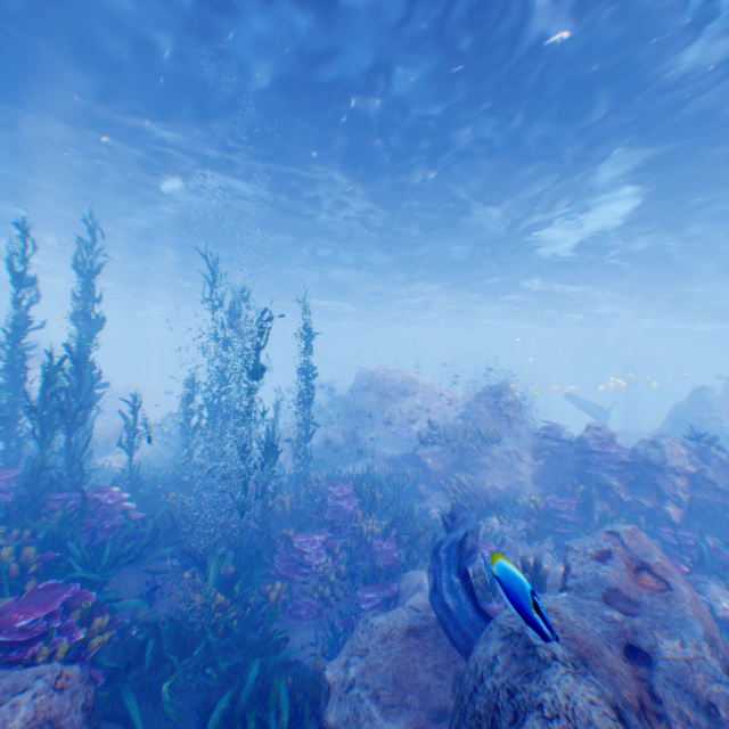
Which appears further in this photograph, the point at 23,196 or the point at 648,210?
the point at 23,196

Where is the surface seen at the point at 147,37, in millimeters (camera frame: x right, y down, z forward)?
(-5409, -8163, 9086)

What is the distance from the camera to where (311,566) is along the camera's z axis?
8516 mm

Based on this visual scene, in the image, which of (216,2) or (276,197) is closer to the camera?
(216,2)

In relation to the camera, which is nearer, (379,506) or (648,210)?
(379,506)

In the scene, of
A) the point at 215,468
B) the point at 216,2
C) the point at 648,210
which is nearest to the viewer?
the point at 216,2

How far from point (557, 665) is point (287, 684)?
14.5 ft

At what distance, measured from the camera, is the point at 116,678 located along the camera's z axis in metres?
5.09

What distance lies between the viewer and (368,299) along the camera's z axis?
35625mm

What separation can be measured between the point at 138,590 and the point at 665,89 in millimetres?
17354

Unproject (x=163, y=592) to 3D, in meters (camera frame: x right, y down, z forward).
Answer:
(-3.79, 4.30, 6.87)

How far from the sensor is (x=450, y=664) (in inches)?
205

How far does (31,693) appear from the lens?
366 cm

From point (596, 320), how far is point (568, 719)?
4581cm

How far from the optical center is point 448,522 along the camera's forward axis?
705 centimetres

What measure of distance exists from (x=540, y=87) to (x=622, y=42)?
188cm

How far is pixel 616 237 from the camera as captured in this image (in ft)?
63.2

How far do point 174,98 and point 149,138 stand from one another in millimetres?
2697

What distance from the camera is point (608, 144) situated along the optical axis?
479 inches

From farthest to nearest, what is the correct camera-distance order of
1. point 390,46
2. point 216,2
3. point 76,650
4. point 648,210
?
1. point 648,210
2. point 390,46
3. point 216,2
4. point 76,650

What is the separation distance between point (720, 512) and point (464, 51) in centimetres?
1343

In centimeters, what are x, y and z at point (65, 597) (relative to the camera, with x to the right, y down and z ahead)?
(-397, 309, 484)

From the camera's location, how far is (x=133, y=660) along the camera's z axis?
5.31 metres
